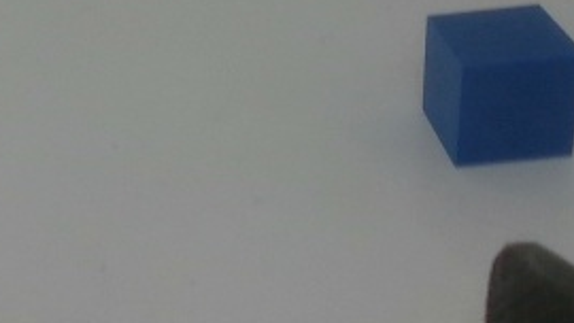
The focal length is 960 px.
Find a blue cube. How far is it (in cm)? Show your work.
Pixel: (504, 81)
Opposite edges: (496, 10), (511, 160)
Span in pixels = √((511 − 496)² + (160 − 10)²) = 151 px
True span ≈ 6.4 cm
Depth = focal length × true span / span in pixels = 960 × 6.4 / 151 = 40.7 cm
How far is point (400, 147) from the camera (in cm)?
42.3
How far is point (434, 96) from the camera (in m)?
0.42
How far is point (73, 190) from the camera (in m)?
0.42
